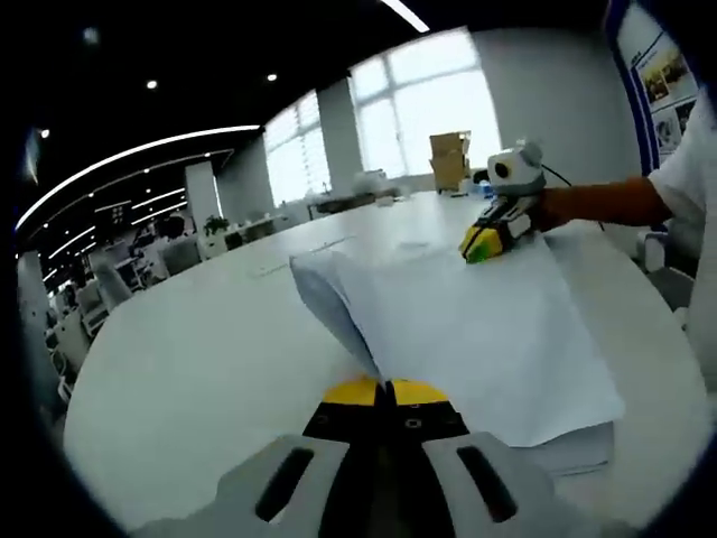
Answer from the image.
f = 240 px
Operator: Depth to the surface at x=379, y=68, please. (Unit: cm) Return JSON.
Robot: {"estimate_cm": 219.6}
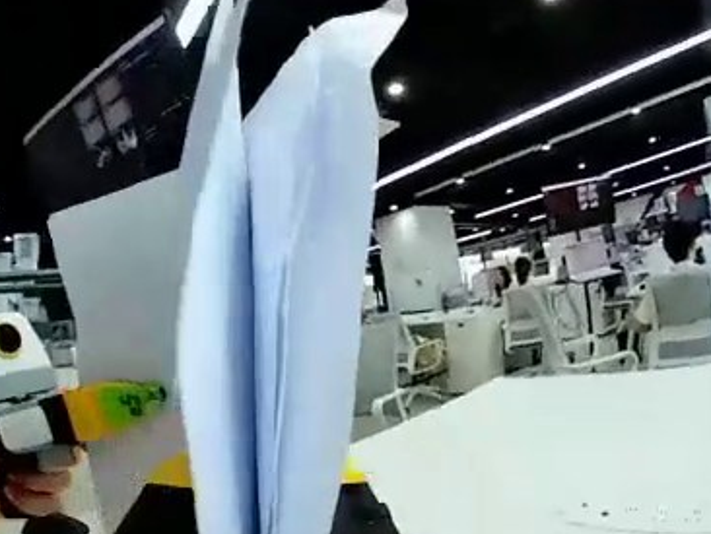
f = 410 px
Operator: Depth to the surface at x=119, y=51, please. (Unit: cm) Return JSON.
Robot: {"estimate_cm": 62.6}
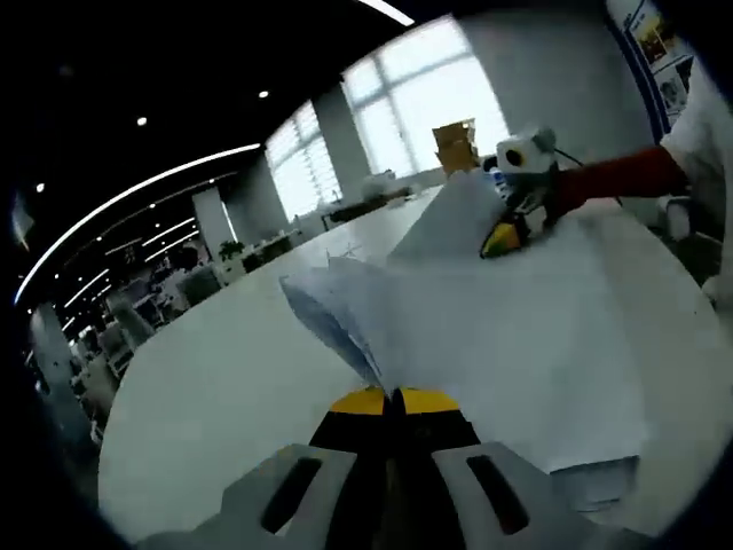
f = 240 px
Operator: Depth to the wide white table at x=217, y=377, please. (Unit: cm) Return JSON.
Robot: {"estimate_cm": 21.0}
